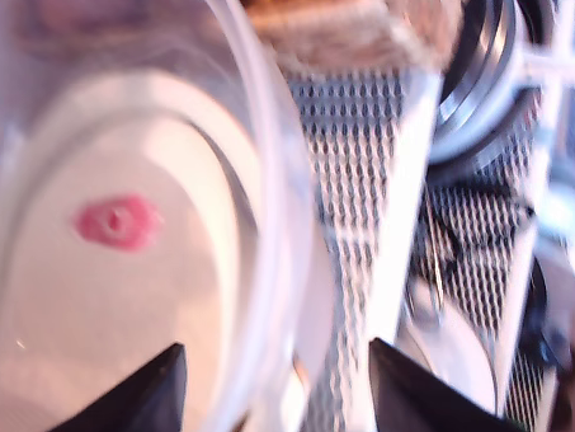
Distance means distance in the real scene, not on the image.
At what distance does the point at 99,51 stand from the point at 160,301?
16.4cm

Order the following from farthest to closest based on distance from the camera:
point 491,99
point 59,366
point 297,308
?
point 491,99 → point 59,366 → point 297,308

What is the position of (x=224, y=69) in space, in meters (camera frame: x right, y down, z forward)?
(-0.031, -0.073, 0.286)

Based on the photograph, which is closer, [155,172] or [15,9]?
[155,172]

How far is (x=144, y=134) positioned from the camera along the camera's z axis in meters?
0.32

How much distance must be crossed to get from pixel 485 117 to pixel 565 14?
195mm

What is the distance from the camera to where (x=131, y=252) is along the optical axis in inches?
12.39

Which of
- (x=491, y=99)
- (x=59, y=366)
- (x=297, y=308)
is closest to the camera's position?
(x=297, y=308)

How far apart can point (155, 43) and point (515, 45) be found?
334 millimetres

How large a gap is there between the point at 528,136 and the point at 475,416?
0.59 metres

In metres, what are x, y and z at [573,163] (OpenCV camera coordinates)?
(0.362, -0.066, 0.754)

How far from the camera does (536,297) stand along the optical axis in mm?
660

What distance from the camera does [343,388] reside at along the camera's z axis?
36.3 centimetres

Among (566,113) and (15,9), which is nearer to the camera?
(15,9)

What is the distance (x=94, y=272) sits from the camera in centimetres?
33.1

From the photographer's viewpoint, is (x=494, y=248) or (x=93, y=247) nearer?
(x=93, y=247)

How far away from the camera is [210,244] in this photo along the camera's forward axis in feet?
0.92

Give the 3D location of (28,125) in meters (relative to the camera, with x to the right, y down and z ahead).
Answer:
(-0.178, -0.063, 0.392)

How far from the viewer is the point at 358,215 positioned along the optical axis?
0.37m

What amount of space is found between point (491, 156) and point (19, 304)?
1.437 feet

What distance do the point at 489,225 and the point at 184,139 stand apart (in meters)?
0.42

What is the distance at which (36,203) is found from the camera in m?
0.37

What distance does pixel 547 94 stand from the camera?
0.63 metres
